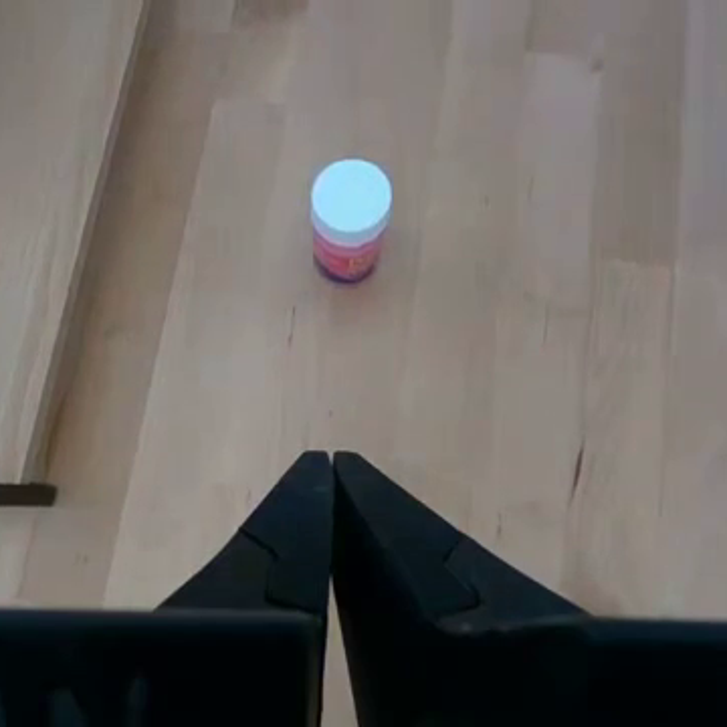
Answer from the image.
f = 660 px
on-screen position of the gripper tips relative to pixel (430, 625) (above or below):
above
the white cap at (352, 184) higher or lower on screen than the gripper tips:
higher
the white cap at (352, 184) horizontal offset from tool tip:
right: 2.9 cm
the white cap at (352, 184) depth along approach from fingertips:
23.2 cm
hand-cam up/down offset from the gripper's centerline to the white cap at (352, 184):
up: 3.2 cm
